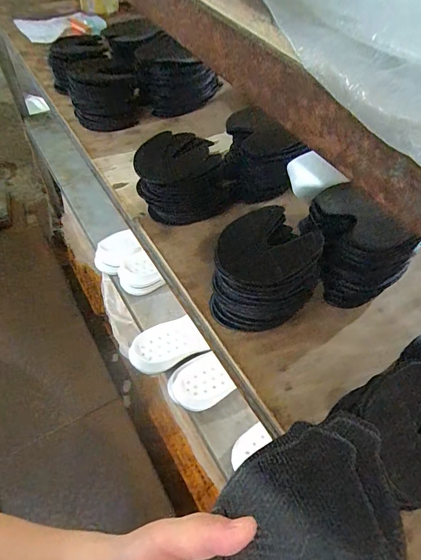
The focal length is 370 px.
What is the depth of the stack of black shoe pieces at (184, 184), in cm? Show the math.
Edge pixels: (136, 186), (234, 186)
Actual size ≈ 13.6 cm
Size in the image = 234 - 136 = 98 px
Distance = focal length × actual size / size in the image = 370 × 13.6 / 98 = 51.3 cm
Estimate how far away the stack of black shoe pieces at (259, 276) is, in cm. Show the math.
Edge pixels: (267, 205), (267, 330)
Actual size ≈ 13.7 cm
Size in the image = 330 - 205 = 125 px
Distance = focal length × actual size / size in the image = 370 × 13.7 / 125 = 40.6 cm
